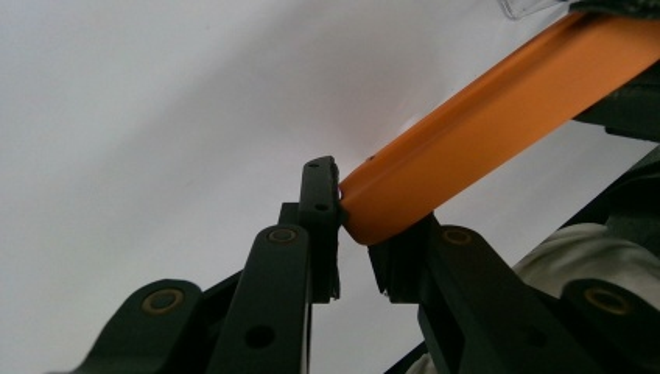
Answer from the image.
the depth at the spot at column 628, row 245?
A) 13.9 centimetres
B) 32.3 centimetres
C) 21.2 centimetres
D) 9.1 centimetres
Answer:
B) 32.3 centimetres
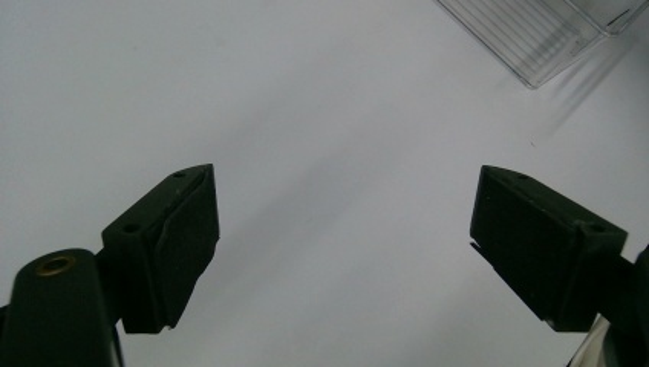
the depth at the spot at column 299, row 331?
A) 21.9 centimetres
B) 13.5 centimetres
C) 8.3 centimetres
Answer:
A) 21.9 centimetres
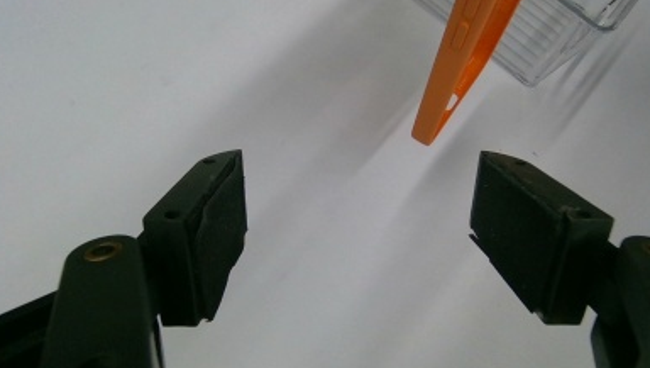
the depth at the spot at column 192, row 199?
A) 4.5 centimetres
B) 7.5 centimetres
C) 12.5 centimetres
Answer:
B) 7.5 centimetres
